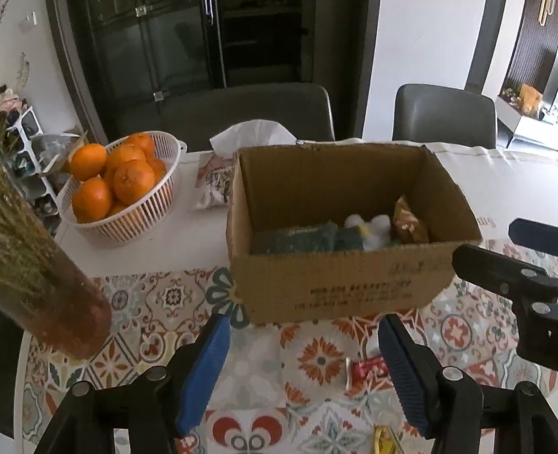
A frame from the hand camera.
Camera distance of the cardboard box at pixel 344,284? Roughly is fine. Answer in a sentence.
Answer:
The depth of the cardboard box at pixel 344,284 is 253mm.
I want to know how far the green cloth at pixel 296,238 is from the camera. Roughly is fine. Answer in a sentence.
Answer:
In camera coordinates, the green cloth at pixel 296,238 has a depth of 315mm.
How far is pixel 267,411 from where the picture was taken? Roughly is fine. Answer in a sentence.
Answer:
From the lens, pixel 267,411 is about 262mm away.
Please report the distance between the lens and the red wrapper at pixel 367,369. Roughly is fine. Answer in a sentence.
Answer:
The red wrapper at pixel 367,369 has a depth from the camera of 269mm.
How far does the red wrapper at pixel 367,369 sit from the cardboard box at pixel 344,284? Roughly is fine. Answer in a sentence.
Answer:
The vector from the cardboard box at pixel 344,284 to the red wrapper at pixel 367,369 has a length of 109mm.
